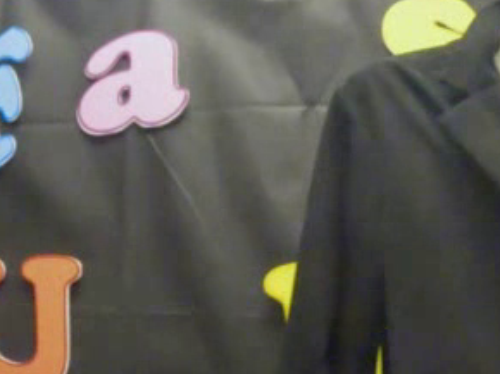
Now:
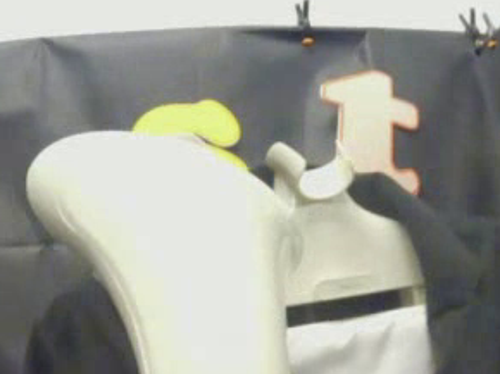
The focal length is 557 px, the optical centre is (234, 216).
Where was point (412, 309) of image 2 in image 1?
out of view
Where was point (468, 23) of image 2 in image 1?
out of view
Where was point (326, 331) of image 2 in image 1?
out of view
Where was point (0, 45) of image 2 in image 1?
out of view
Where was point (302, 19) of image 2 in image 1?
out of view
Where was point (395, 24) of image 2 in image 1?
out of view
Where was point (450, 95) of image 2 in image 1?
out of view
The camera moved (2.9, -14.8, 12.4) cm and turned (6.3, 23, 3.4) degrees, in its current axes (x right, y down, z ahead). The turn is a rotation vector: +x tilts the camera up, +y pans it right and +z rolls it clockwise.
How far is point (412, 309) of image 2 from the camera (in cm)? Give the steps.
Same point in image 1: out of view, so can't triangulate
Estimated depth ≈ 35.8 cm
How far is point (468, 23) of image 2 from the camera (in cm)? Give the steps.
Same point in image 1: out of view, so can't triangulate
Estimated depth ≈ 110.9 cm
